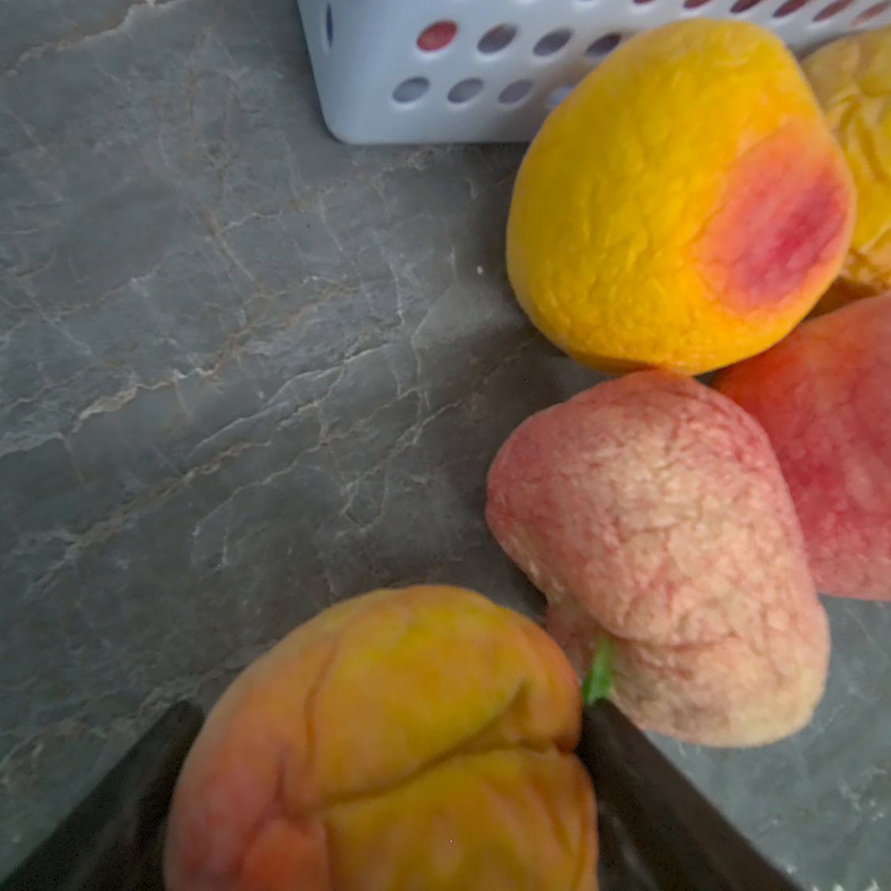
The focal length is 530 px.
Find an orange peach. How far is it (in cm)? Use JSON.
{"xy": [384, 764], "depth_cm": 6.8}
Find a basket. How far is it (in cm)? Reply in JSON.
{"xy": [452, 35], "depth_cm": 11.3}
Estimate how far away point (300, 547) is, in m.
0.122
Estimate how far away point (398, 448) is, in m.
0.134
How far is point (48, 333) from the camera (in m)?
0.113
